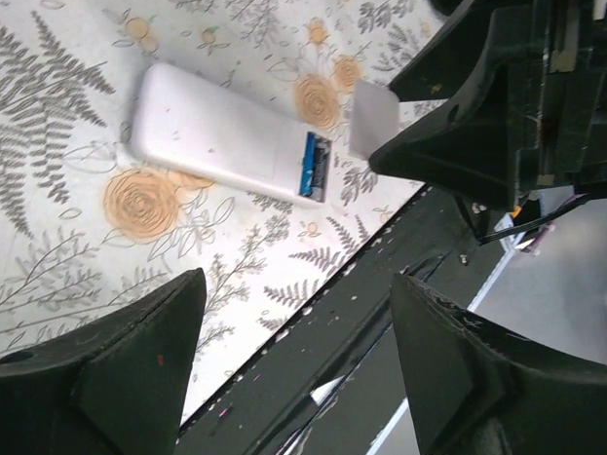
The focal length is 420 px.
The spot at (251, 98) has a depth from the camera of 27 centimetres.
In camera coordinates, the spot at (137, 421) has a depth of 9 centimetres.
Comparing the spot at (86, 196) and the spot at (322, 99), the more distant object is the spot at (322, 99).
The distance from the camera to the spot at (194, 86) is 23 centimetres.
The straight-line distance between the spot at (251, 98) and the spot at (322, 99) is 6 centimetres.
